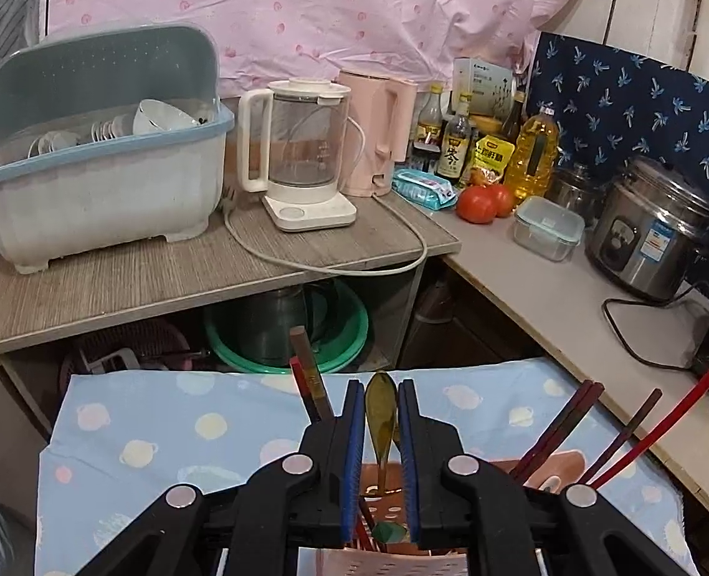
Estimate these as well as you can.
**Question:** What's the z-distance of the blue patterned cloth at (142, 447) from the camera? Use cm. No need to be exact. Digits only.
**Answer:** 33

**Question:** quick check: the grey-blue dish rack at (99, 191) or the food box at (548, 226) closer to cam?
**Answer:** grey-blue dish rack

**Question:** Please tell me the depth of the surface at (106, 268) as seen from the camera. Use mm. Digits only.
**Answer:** 456

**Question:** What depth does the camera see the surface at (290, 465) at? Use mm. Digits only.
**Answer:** 75

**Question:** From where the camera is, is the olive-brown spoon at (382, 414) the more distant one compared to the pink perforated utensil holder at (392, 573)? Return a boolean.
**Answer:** false

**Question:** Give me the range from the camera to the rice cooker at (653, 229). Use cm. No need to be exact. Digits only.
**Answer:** 56

